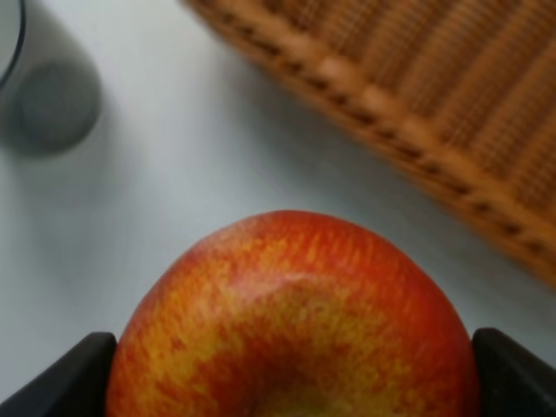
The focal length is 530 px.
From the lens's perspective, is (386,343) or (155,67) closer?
(386,343)

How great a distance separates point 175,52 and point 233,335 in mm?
211

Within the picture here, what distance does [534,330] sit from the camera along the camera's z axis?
27.5 centimetres

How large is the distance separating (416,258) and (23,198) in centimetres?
20.0

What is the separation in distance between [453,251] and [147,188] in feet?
0.520

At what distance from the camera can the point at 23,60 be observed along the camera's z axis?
190mm

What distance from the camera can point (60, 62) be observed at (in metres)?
0.217

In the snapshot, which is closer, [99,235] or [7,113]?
[7,113]

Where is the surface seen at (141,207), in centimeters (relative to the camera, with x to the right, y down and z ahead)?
(-7.0, -0.1, 26.9)

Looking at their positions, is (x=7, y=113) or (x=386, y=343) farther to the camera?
(x=7, y=113)

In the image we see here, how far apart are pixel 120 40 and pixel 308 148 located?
0.358 ft

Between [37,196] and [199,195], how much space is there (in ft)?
0.264

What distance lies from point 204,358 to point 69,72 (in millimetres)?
179

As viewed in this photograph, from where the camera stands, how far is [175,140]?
0.881 ft

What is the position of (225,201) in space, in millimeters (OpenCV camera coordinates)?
(-28, -4, 270)

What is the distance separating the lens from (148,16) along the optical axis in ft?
0.879

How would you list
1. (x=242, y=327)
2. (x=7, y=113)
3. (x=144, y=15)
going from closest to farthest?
1. (x=242, y=327)
2. (x=7, y=113)
3. (x=144, y=15)

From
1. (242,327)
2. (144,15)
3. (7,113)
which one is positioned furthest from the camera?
(144,15)

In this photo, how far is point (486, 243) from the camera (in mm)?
270

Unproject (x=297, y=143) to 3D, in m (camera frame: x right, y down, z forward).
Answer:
(0.009, -0.033, 0.269)

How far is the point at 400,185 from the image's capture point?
10.60 inches

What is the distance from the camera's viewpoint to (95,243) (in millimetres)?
270

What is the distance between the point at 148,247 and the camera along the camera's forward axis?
0.271 m
